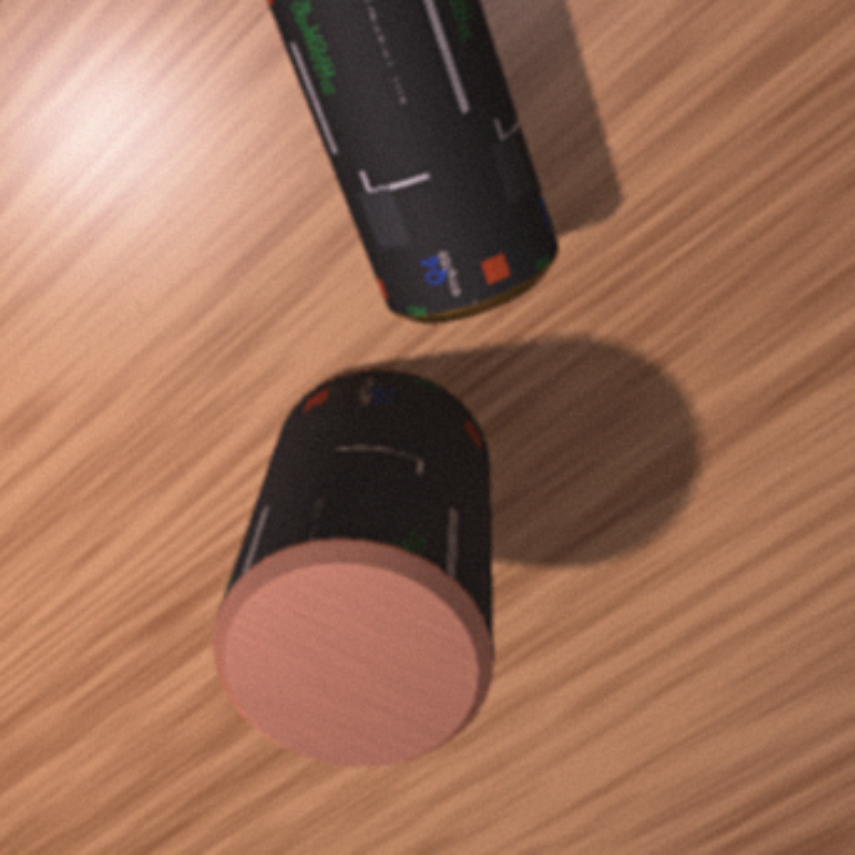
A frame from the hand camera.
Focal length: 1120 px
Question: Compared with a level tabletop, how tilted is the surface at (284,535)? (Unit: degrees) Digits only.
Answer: 90

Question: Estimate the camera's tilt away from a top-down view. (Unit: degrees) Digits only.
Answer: 28

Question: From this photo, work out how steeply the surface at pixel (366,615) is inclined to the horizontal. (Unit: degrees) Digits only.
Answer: 0

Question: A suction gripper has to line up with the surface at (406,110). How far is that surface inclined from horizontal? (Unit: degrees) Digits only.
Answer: 3

